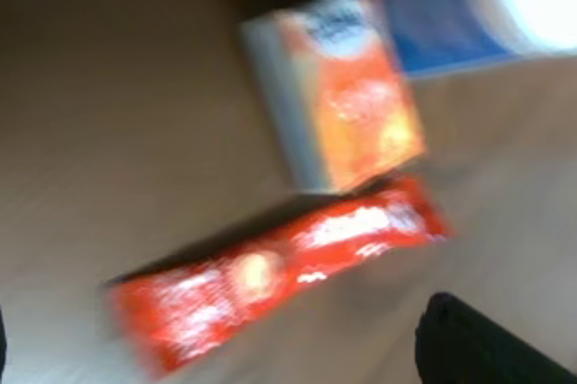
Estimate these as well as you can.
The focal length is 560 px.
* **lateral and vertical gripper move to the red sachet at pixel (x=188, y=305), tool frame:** left 0.006 metres, down 0.069 metres
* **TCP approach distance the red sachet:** 0.075 metres
